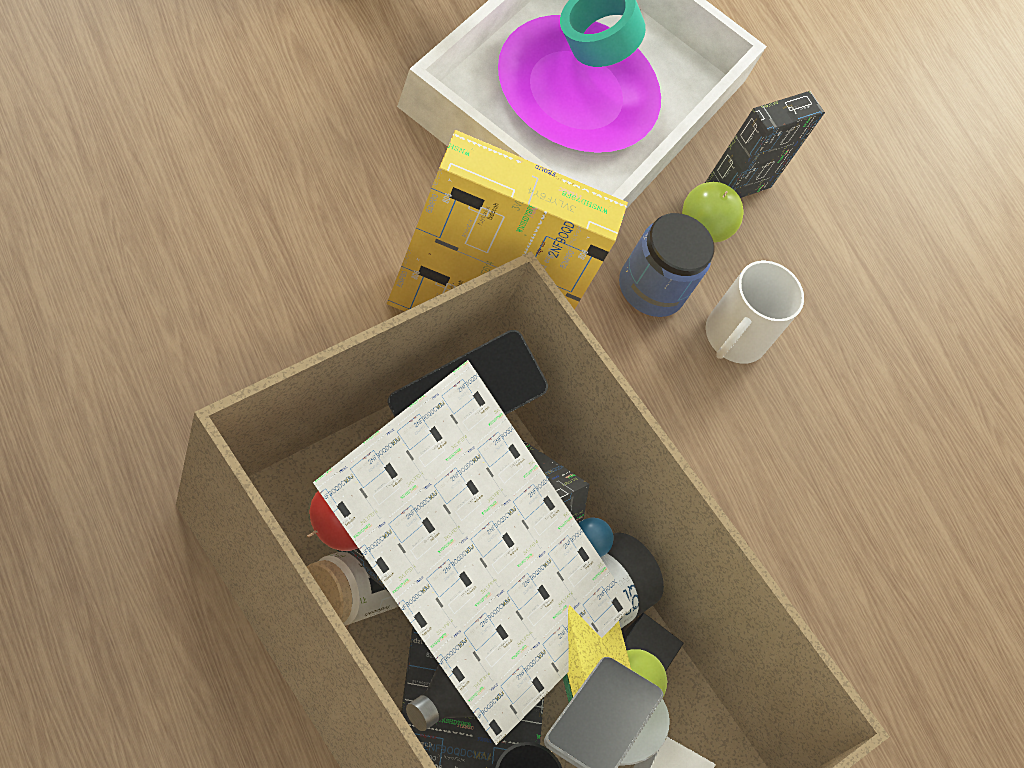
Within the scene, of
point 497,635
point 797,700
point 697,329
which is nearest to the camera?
point 497,635

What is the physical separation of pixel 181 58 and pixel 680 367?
713mm

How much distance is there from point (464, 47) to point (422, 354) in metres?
0.499

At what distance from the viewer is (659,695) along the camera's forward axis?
1.469 metres

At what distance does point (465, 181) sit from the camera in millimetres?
1569

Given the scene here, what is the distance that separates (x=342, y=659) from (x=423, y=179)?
2.339 feet

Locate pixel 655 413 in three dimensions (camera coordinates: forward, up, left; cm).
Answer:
(182.6, -3.5, -17.0)

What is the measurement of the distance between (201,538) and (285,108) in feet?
1.904

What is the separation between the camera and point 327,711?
1.489 m

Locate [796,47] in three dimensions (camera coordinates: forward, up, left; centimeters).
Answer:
(217.2, 47.3, -40.0)

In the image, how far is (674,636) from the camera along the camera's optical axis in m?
1.635

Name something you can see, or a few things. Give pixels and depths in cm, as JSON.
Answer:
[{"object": "mug", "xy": [745, 325], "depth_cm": 180.6}, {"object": "box", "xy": [504, 224], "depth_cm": 160.9}]

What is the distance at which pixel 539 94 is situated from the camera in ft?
6.553

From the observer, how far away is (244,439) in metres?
1.542

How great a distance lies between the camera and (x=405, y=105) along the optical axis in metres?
1.923

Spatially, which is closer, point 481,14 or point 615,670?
point 615,670

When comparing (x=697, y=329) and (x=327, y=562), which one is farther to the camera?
(x=697, y=329)

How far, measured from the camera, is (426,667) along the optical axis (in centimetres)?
159.3
